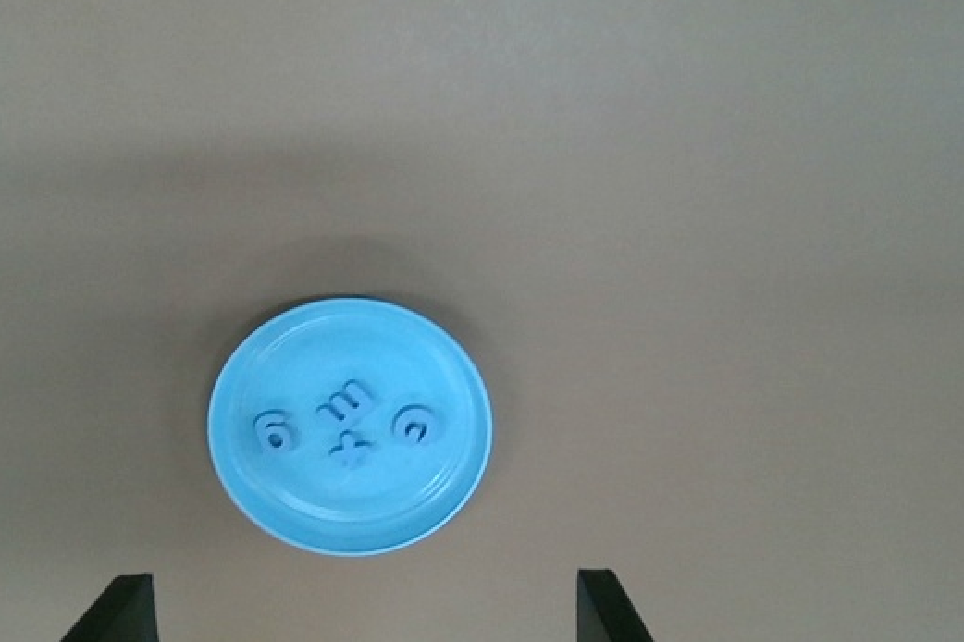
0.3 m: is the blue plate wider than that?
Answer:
no
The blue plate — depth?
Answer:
0.510 m
